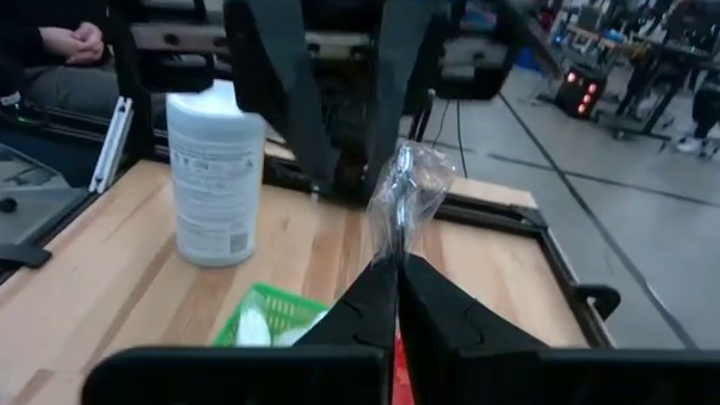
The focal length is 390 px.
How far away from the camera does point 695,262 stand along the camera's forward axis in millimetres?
2576

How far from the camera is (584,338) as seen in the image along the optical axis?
0.543 metres

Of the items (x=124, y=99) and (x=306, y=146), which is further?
(x=124, y=99)

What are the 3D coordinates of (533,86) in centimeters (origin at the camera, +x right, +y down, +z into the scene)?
(246.1, -164.6, 547.1)

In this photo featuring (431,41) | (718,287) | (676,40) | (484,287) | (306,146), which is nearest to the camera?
(306,146)

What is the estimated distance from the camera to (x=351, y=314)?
0.069m

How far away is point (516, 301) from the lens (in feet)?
1.885

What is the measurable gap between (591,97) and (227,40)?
5.514m

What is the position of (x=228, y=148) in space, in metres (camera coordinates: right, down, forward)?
(-0.140, -0.057, 0.413)

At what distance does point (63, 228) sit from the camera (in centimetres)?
50.6

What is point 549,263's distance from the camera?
667 mm

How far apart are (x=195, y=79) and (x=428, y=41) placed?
0.112m

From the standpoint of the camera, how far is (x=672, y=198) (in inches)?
132.08

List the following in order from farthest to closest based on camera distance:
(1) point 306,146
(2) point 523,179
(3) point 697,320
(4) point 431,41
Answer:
(2) point 523,179
(3) point 697,320
(4) point 431,41
(1) point 306,146

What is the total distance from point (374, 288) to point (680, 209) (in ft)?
13.457

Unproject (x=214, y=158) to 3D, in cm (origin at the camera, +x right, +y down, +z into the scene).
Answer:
(-15.6, -4.7, 41.4)

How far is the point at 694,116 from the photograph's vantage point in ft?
13.949

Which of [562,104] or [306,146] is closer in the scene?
[306,146]

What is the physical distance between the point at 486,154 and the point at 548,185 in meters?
0.554

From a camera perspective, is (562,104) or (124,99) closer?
(124,99)

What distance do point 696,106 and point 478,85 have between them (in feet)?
17.823

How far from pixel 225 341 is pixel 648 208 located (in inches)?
145.28

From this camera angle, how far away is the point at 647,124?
4.569 meters
